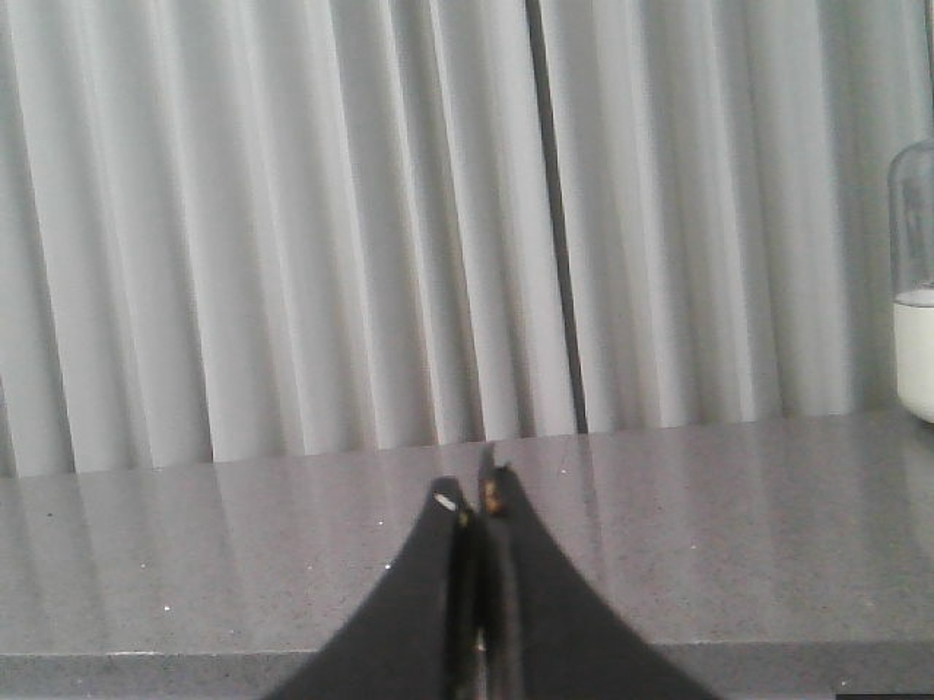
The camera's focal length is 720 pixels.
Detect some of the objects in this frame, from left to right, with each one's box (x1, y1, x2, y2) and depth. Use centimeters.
1. white curtain: [0, 0, 931, 475]; 118.0 cm
2. glass jar: [889, 140, 934, 423]; 90.1 cm

